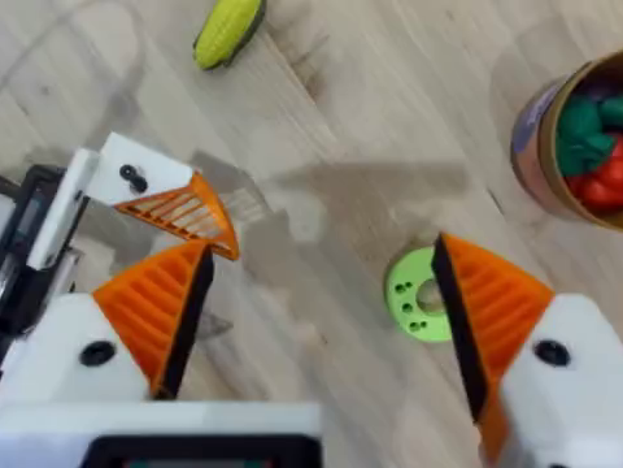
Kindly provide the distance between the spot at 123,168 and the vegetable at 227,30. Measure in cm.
19.6 centimetres

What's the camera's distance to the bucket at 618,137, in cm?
38.0 centimetres

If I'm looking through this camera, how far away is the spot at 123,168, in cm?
26.5 centimetres

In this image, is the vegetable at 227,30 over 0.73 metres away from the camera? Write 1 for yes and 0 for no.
0

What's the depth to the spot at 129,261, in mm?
461 millimetres

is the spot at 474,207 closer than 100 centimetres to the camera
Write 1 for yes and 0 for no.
1

